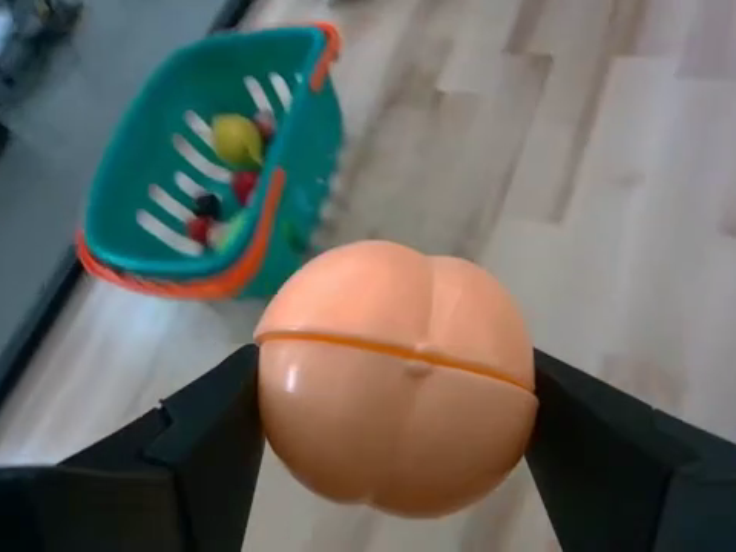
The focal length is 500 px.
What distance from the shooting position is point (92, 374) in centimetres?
41.4

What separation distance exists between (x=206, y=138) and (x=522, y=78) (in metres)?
0.286

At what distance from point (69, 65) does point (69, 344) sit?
2.585m

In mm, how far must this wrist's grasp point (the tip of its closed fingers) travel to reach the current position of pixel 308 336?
29

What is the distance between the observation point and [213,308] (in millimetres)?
406

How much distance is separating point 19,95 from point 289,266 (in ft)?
9.316

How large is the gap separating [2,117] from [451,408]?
3076mm

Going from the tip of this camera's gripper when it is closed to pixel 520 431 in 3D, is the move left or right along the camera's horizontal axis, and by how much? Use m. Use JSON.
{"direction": "right", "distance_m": 0.022}

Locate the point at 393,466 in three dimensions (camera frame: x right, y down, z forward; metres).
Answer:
(0.004, 0.031, 0.081)

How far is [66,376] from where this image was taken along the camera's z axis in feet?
1.384

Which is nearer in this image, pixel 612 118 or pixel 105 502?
pixel 105 502

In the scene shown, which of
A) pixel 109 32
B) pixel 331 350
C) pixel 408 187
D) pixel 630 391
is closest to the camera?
pixel 331 350

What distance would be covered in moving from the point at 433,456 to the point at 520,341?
2.7 cm

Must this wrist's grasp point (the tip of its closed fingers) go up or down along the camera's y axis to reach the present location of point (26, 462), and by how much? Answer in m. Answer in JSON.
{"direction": "down", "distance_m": 0.135}

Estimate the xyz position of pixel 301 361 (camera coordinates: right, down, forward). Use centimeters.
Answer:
(-1.2, 1.5, 8.5)

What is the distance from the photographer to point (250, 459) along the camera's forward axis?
9.0cm

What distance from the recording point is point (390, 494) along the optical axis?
84 millimetres

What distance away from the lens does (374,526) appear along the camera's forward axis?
11.77 inches

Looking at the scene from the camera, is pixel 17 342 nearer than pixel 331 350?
No

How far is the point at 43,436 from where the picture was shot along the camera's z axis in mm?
400

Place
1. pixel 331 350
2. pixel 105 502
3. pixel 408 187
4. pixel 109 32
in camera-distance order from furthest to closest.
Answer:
pixel 109 32
pixel 408 187
pixel 331 350
pixel 105 502

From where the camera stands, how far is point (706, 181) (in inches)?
13.12

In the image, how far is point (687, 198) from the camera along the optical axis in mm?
332

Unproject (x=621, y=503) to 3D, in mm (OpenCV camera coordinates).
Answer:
(35, 32, 70)

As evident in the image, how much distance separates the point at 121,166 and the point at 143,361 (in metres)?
0.160

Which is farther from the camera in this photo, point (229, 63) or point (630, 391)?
point (229, 63)

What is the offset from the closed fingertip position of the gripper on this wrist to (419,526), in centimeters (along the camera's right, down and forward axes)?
(2.5, 12.8, 18.3)
